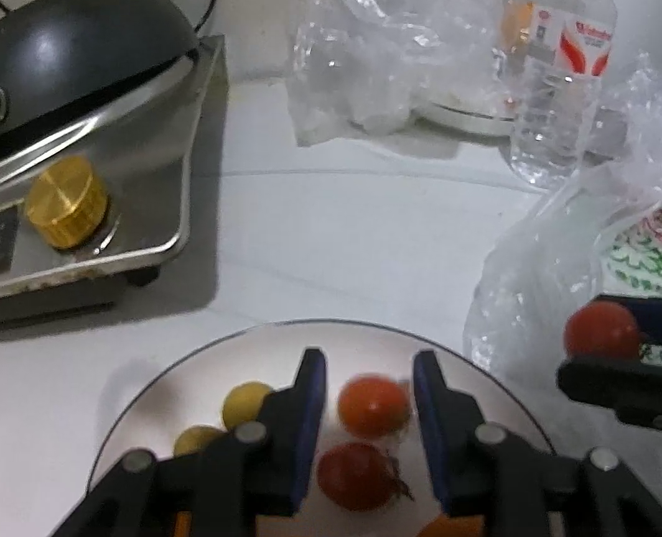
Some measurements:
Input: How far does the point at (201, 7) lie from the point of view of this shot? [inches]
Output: 16.4 inches
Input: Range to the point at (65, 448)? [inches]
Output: 5.6 inches
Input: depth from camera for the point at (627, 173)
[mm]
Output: 202 millimetres
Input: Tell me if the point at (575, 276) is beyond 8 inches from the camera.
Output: No
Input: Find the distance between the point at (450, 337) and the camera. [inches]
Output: 7.5 inches
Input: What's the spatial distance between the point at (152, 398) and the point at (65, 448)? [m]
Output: 0.076 metres
